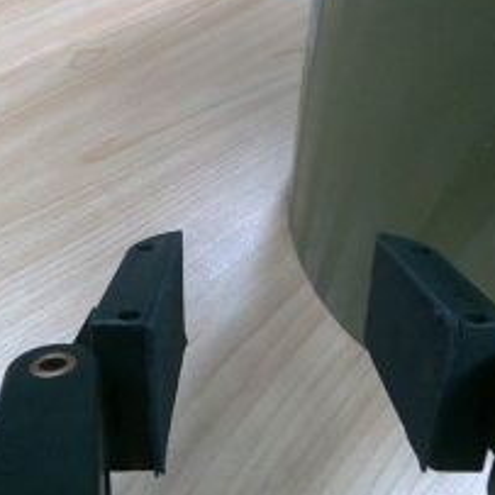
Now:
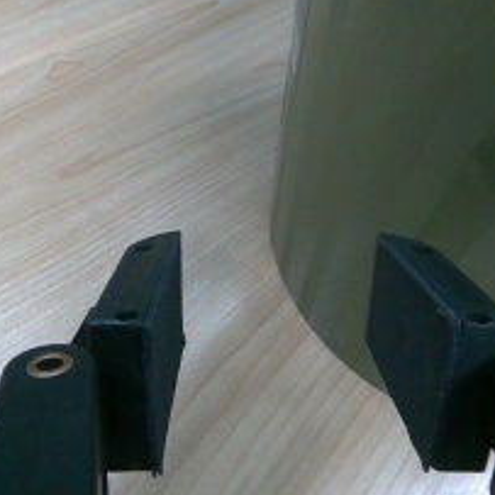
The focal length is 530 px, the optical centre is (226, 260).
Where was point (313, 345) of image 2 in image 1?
[330, 327]
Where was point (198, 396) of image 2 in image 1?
[216, 375]
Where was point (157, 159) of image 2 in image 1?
[177, 145]
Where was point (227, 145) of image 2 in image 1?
[247, 130]
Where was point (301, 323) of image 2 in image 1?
[318, 305]
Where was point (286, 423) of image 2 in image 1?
[303, 403]
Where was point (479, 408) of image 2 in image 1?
on the gripper
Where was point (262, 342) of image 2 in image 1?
[279, 324]
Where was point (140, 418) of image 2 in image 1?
on the gripper
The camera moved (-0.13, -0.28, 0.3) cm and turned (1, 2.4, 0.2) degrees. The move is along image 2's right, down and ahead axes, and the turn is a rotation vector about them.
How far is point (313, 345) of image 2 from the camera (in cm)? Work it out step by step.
Same point in image 1: (330, 327)
Lens distortion: small
Without the rotation = (330, 327) rotated by (-1, -2.4, -0.2) degrees = (308, 336)
Shift in y = 336 - 345 = -9 px, too small to triangulate
Depth ≈ 19.1 cm
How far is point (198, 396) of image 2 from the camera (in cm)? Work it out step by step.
Same point in image 1: (216, 375)
Lens distortion: small
Without the rotation = (216, 375) rotated by (-1, -2.4, -0.2) degrees = (194, 385)
Shift in y = 385 - 396 = -11 px
Pixels from centre = 385 - 260 = 125 px
Depth = (focal length × move down - pixels from centre × move ahead) / shift = (530 × (-0.28) - 125 × 0.3) / (-11) = (-148.4 - 37.5) / (-11) = -185.9 / (-11) = 16.9 cm
